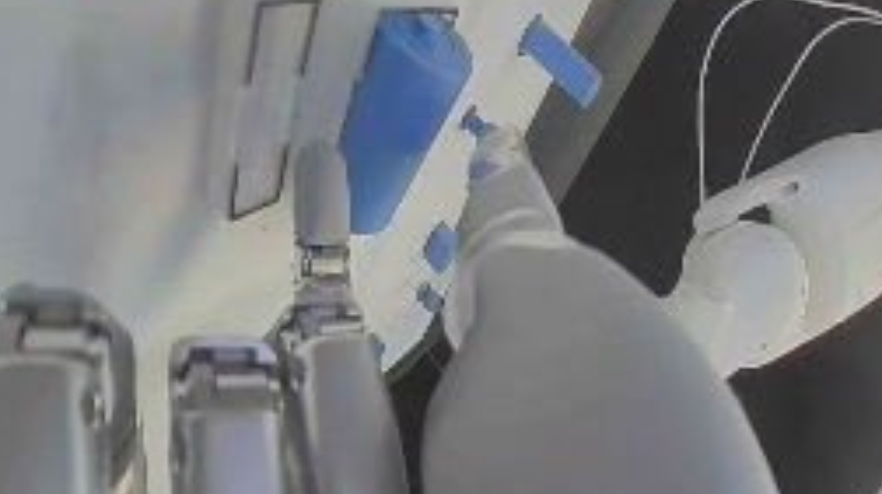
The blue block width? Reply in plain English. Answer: Maybe 2.7cm.
